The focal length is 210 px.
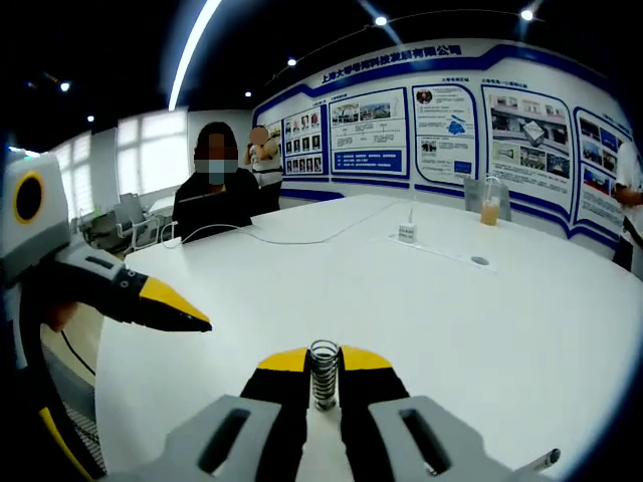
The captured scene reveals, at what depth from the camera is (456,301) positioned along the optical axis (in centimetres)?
23.6

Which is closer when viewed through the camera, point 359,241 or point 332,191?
point 359,241

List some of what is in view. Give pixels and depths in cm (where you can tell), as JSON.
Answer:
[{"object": "white tabletop", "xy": [482, 331], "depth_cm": 17.6}, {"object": "thin silvery rod", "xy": [540, 461]}, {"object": "small coiled metal spring", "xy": [323, 382], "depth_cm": 10.8}]

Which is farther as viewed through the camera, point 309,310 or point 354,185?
point 354,185

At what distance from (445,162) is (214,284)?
2.173m

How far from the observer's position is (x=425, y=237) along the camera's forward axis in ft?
1.551

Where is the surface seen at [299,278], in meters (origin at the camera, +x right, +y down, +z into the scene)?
(-0.038, 0.046, 0.314)

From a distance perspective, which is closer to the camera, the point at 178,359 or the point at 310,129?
the point at 178,359

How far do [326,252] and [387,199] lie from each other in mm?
725

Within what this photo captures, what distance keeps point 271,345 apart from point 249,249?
283 mm

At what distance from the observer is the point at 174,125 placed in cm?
300.2

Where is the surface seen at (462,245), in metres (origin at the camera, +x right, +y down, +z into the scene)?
(0.318, -0.007, 0.416)

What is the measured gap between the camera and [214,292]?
276 millimetres

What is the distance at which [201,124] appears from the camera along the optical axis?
3.395 metres

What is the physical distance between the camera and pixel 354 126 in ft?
7.710

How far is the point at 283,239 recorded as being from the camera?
1.579 ft

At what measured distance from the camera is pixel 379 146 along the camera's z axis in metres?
2.208

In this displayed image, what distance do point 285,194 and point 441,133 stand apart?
2.973 meters
